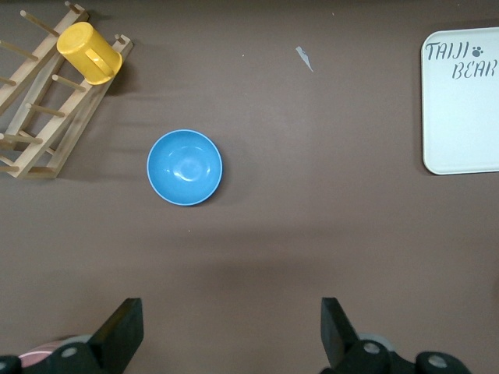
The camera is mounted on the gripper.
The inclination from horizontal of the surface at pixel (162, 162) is 36 degrees.
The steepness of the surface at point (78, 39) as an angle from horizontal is 25 degrees.
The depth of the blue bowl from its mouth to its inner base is 3.3cm.
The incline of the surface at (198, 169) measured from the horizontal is 6 degrees.
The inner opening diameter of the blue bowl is 12.5cm.
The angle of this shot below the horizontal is 86 degrees.
